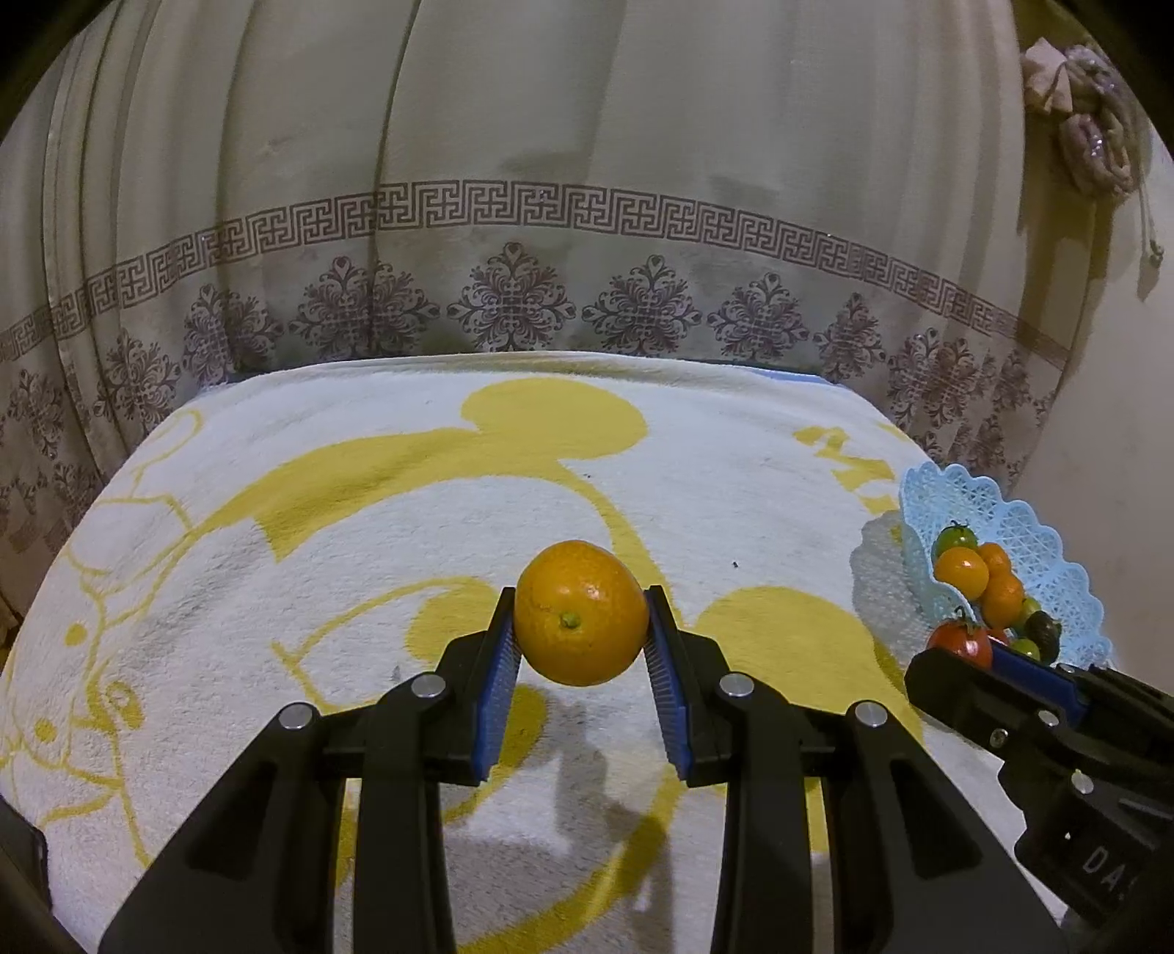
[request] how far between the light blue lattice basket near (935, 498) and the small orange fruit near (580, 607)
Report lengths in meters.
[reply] approx. 0.320 meters
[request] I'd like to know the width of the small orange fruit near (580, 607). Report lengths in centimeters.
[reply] approx. 3.1 centimeters
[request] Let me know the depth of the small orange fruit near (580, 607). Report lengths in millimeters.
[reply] approx. 94 millimeters
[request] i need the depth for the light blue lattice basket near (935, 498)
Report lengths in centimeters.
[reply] approx. 26.6 centimeters
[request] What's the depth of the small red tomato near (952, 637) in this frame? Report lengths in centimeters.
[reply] approx. 9.3 centimeters
